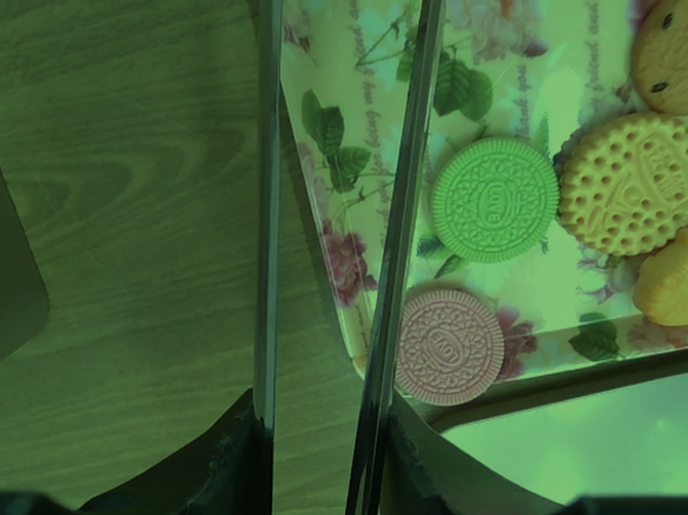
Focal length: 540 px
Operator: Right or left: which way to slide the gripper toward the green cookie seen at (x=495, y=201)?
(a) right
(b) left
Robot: (a) right
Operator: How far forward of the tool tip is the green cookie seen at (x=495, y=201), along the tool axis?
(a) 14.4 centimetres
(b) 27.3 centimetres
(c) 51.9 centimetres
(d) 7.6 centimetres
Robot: (d) 7.6 centimetres
